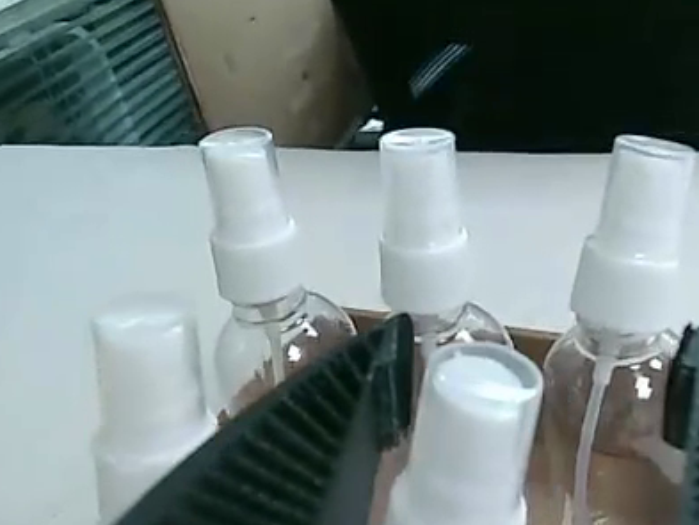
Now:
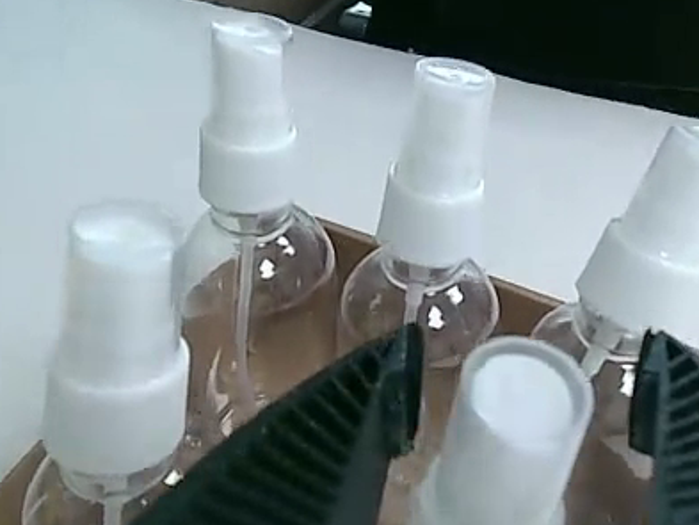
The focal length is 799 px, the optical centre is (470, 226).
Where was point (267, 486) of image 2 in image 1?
on the gripper
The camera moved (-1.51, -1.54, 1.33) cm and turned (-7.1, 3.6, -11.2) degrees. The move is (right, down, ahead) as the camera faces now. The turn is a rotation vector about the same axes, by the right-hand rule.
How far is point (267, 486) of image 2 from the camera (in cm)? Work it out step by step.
Same point in image 1: it moves with the camera, so can't triangulate
Depth by eye ≈ 9.4 cm
